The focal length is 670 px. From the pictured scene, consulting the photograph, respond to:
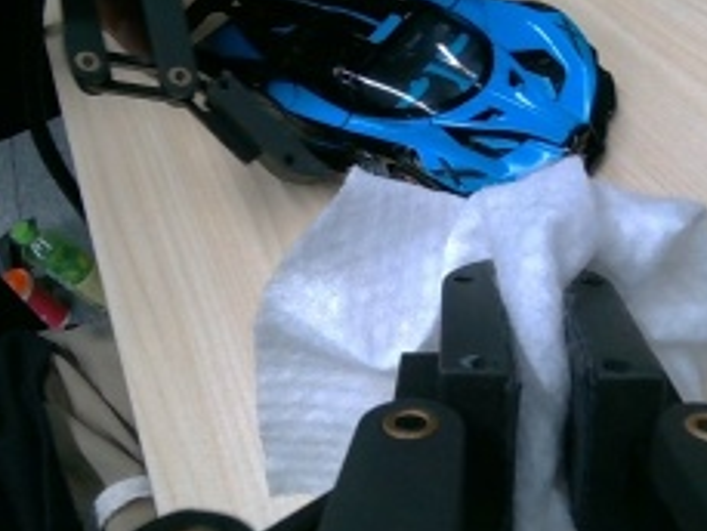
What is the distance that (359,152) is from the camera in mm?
195

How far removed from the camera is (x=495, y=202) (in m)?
0.105

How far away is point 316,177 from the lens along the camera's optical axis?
0.674 ft

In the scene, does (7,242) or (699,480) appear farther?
(7,242)

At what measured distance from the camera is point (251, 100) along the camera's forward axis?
0.637 feet

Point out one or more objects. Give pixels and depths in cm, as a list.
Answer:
- crumpled white wipe (372, 297): 10.6 cm

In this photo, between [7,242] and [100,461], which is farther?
[7,242]

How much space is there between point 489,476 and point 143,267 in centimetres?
17.8

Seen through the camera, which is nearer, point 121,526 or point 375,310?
point 375,310

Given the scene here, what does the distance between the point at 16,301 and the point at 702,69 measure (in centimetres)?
46.2

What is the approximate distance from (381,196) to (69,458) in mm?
251

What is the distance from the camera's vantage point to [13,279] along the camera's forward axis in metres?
1.188

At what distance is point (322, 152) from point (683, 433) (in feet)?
0.508

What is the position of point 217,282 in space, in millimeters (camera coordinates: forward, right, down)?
(213, -40, 5)

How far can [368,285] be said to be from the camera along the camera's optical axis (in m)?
0.107

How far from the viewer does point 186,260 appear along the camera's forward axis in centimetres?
22.3

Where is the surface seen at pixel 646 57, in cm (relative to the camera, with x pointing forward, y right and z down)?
(19.3, 8.9, -6.4)

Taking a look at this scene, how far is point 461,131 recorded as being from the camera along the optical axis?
0.591ft
